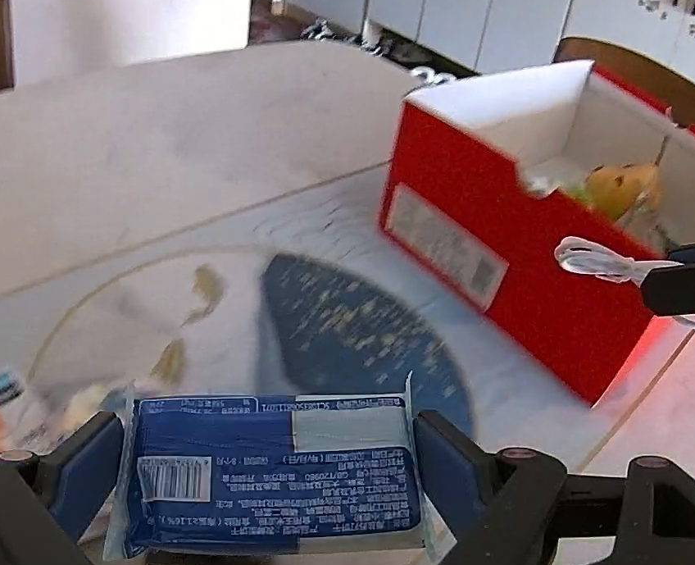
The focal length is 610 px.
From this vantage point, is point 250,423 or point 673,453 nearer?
point 250,423

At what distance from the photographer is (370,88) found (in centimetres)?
65.9

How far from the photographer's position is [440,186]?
15.57 inches

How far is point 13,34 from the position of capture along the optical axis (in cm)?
98.3

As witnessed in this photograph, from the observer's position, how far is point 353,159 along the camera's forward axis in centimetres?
53.3

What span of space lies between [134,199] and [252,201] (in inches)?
3.55

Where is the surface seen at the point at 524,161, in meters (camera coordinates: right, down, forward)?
(0.170, -0.113, 0.561)

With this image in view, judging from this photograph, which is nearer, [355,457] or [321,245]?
[355,457]

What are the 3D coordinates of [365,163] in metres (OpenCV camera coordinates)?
(0.016, -0.103, 0.530)

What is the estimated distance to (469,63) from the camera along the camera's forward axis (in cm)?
237.9

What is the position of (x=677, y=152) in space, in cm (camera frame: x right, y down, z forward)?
(31.3, -11.8, 50.8)

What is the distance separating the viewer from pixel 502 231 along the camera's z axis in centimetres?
37.0

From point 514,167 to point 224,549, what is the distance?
0.920 ft

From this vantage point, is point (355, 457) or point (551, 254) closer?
point (355, 457)

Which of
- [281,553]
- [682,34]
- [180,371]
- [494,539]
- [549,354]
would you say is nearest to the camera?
[494,539]

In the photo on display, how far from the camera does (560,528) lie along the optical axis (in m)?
0.09

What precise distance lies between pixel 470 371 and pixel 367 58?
49.7cm

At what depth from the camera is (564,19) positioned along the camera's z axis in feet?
6.47

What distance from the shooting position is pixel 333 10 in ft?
9.33

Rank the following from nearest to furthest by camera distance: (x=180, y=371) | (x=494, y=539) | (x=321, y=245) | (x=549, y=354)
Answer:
(x=494, y=539) < (x=180, y=371) < (x=549, y=354) < (x=321, y=245)

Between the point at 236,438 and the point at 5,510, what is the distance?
0.07 meters

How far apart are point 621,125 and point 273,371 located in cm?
42.3

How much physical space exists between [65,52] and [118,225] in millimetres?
963
